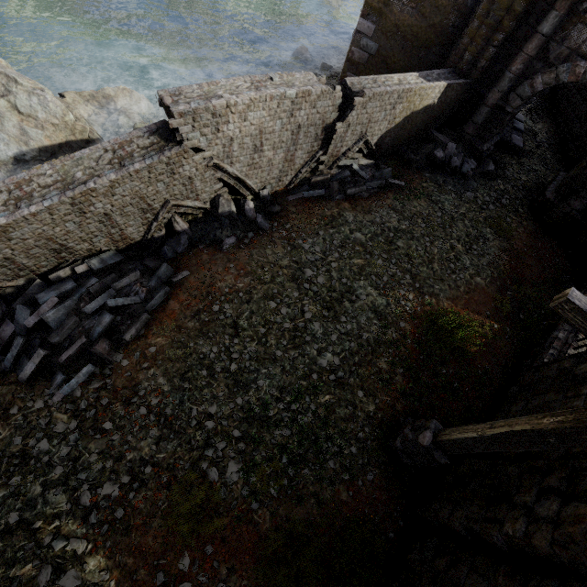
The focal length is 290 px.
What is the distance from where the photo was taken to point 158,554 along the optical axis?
15.9 ft

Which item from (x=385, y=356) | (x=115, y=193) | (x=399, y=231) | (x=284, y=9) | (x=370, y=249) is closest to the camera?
(x=115, y=193)

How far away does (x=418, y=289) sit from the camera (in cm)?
833

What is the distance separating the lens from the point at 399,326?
7668 millimetres

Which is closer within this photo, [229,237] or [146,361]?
[146,361]

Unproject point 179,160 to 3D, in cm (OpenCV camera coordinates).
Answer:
(-249, -291, 639)

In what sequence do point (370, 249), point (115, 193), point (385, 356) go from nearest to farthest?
point (115, 193)
point (385, 356)
point (370, 249)

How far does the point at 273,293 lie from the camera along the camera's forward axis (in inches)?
292

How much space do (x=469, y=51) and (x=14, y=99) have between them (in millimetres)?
14675

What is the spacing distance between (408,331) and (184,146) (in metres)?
6.88

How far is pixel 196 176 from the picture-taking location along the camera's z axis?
23.1 feet

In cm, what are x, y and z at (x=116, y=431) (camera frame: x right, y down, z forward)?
(-333, 260, 553)

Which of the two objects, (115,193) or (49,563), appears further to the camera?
(115,193)

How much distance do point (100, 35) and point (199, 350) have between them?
21.0m

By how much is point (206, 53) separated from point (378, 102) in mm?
15467

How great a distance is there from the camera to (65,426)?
17.9 ft

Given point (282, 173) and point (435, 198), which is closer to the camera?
point (282, 173)

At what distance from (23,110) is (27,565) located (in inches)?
472

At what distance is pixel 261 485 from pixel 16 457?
14.3 ft

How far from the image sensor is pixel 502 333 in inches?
321

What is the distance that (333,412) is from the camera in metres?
6.37

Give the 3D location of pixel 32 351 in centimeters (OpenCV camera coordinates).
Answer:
(-532, 119, 598)

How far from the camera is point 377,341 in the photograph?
7.34 meters
